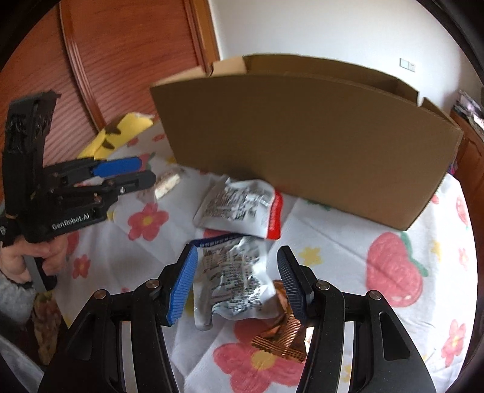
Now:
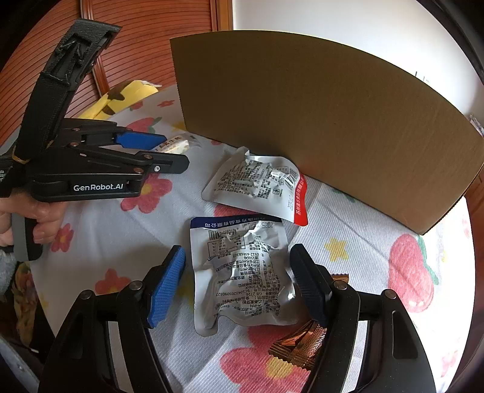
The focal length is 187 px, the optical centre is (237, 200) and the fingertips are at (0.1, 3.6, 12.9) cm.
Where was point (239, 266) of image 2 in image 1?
[226, 274]
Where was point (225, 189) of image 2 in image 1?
[211, 214]
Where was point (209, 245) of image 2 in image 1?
[203, 260]
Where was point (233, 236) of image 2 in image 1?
[221, 251]
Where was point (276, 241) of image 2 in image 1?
[256, 252]
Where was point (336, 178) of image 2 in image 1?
[310, 191]
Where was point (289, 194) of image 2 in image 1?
[263, 213]
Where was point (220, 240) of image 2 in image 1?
[212, 255]
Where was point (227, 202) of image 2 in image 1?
[212, 226]
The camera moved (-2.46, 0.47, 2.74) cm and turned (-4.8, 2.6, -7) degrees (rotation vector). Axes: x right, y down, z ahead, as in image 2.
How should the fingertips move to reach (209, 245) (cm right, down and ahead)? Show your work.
Same point in image 1: (203, 260)
Lens distortion: too large to triangulate
Depth: about 11.9 cm
Right of the camera = (x - centre x) * depth / focal length = (209 - 237) * 11.9 / 187 = -1.8 cm
Down from the camera = (y - centre y) * depth / focal length = (245 - 200) * 11.9 / 187 = 2.9 cm
From the fingertips = (right, down, depth) - fingertips = (-1.8, 2.9, 11.9) - (0.1, 3.6, 12.9) = (-1.9, -0.7, -1.0) cm
Is that point where the fingertips would close? yes
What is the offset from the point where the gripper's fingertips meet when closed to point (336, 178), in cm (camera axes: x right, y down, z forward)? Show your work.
Same point in image 1: (310, 191)
Lens distortion: too large to triangulate
Depth: about 14.7 cm
Right of the camera: about 8.8 cm
Down from the camera: about -1.9 cm
From the fingertips = (right, down, depth) - fingertips = (8.8, -1.9, 14.7) - (0.1, 3.6, 12.9) = (8.7, -5.5, 1.8) cm
Is that point where the fingertips would close? no
